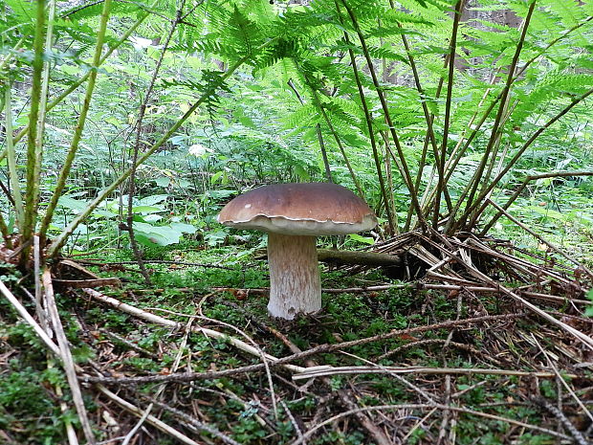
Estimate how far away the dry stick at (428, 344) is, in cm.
30.1
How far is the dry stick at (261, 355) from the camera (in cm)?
27.9
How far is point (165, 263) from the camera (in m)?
0.447
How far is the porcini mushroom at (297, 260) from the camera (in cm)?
32.7
